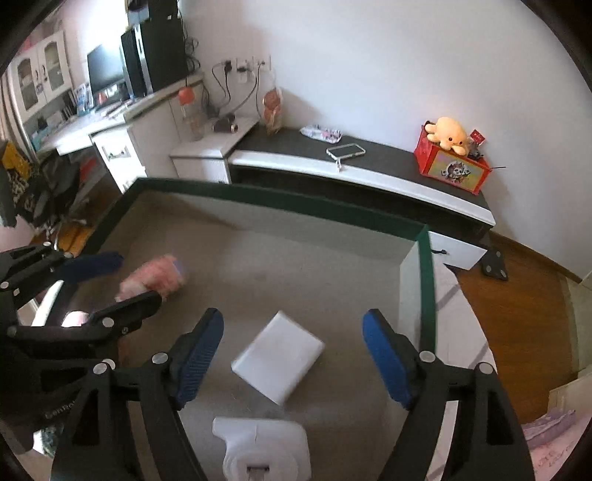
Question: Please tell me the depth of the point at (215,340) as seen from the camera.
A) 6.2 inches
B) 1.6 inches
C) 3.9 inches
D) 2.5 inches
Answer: C

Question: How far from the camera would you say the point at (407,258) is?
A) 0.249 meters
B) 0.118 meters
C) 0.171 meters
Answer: C

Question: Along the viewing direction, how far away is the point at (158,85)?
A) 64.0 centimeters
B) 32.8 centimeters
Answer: A

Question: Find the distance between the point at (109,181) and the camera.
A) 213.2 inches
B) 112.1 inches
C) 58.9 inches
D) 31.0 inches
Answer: C

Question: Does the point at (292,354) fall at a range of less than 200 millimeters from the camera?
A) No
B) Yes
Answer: B

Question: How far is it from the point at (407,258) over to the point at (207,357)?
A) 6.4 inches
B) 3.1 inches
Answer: A

